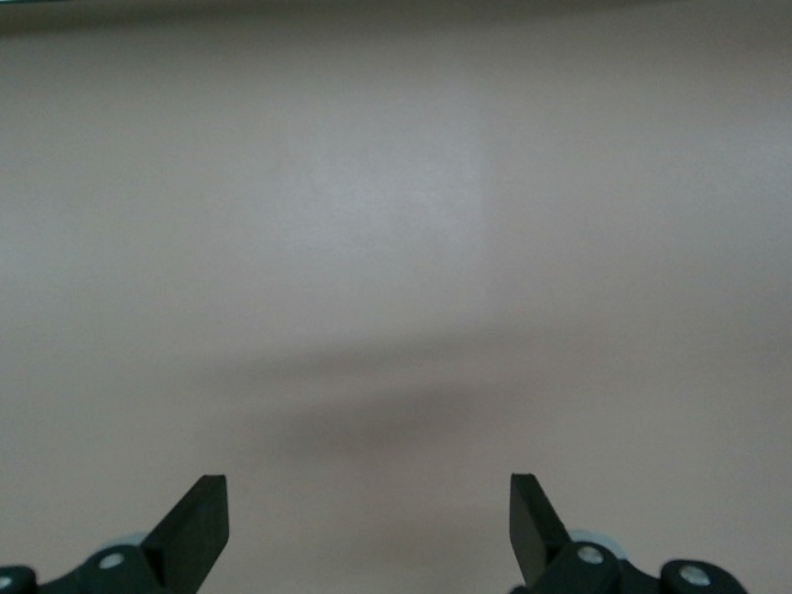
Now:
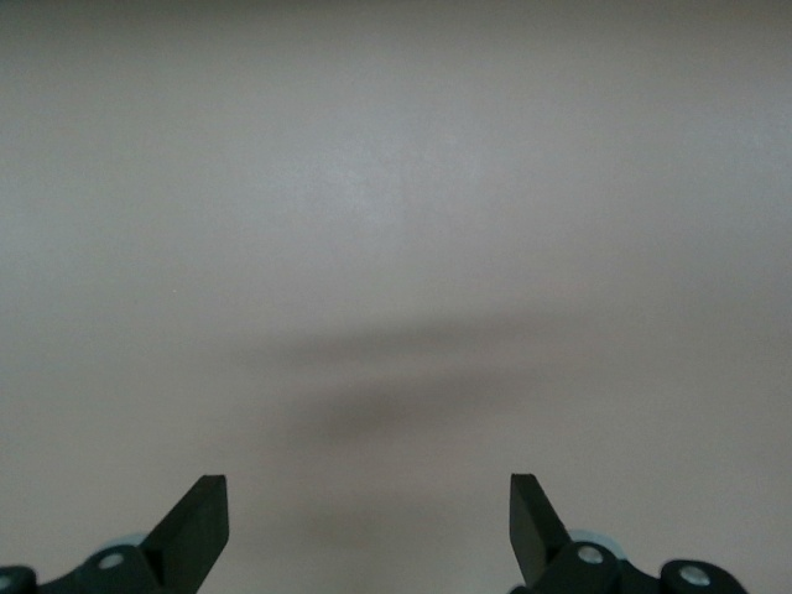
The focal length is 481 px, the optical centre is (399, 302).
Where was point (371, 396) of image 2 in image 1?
[455, 412]
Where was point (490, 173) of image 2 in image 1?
[570, 195]
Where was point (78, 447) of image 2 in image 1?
[161, 468]
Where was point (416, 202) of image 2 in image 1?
[499, 222]
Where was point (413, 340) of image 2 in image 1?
[496, 356]
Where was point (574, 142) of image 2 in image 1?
[648, 165]
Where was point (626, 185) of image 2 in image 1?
[697, 205]
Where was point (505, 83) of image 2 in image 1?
[583, 110]
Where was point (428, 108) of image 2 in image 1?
[511, 133]
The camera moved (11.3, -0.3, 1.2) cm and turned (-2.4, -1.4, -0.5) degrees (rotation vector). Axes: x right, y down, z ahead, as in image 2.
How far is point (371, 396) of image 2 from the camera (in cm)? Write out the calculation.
In image 1: (455, 412)
Lens distortion: small
Without the rotation = (455, 412) rotated by (2.4, 1.4, 0.5) degrees = (466, 392)
Disparity in x = 466 − 371 = 95 px
Pixels from centre = 466 − 399 = 67 px
Depth = (focal length × move right − pixels from centre × move ahead) ÷ disparity = (481 × 11.3 − 67 × 1.2) ÷ 95 = (5435.3 − 80.4) ÷ 95 = 5354.9 ÷ 95 = 56.4 cm
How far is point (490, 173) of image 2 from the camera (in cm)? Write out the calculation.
In image 1: (570, 195)
Lens distortion: small
Without the rotation = (570, 195) rotated by (2.4, 1.4, 0.5) degrees = (586, 174)
Disparity in x = 586 − 490 = 96 px
Pixels from centre = 586 − 399 = 187 px
Depth = (focal length × move right − pixels from centre × move ahead) ÷ disparity = (481 × 11.3 − 187 × 1.2) ÷ 96 = (5435.3 − 224.4) ÷ 96 = 5210.9 ÷ 96 = 54.3 cm
